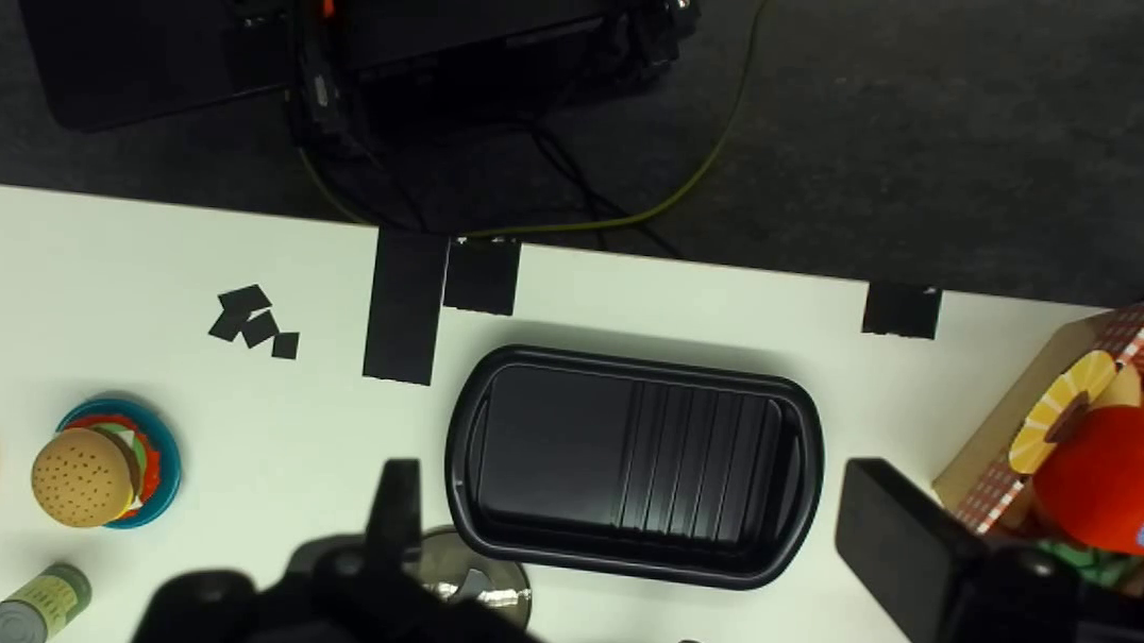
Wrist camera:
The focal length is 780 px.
### check: width of the black ribbed tray located at [635, 466] < 80 mm?
No.

### Estimate the physical length of the black ribbed tray located at [635, 466] from the picture. Tell me briefly.
255 mm end to end.

